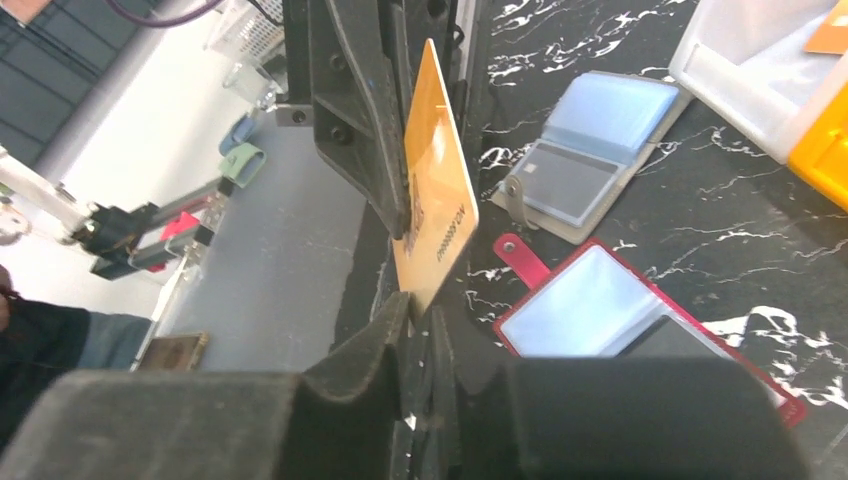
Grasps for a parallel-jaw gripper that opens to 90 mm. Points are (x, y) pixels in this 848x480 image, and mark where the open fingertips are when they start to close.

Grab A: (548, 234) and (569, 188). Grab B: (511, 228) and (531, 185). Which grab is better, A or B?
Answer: B

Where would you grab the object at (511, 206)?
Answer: [[501, 224], [544, 191]]

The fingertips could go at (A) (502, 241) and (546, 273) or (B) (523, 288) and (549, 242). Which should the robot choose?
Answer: A

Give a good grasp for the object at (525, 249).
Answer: [[508, 283], [532, 237]]

